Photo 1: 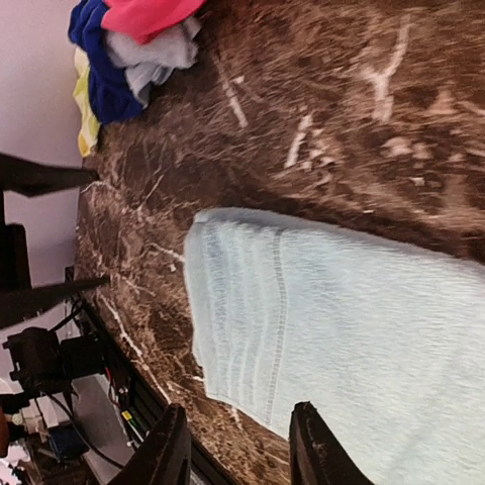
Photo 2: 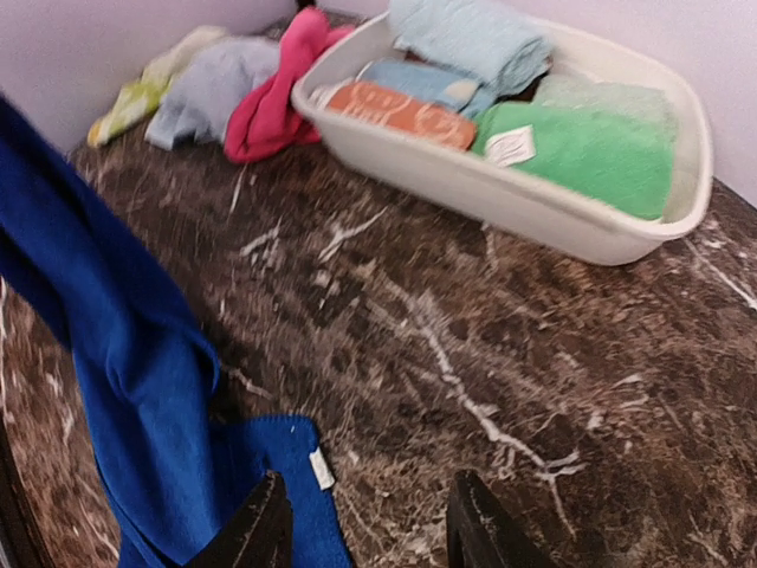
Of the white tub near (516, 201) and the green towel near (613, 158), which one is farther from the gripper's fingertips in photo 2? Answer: the green towel
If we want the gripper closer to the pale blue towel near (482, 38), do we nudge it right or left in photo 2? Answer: right
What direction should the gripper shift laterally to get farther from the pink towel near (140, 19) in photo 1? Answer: right
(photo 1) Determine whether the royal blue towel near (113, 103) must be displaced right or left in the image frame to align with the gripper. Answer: right
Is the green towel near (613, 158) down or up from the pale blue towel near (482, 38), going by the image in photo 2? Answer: down
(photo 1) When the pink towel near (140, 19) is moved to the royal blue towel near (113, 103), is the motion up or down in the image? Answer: down
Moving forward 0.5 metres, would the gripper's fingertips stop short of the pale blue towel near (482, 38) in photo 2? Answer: no
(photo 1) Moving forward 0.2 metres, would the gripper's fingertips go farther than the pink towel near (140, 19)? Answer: no
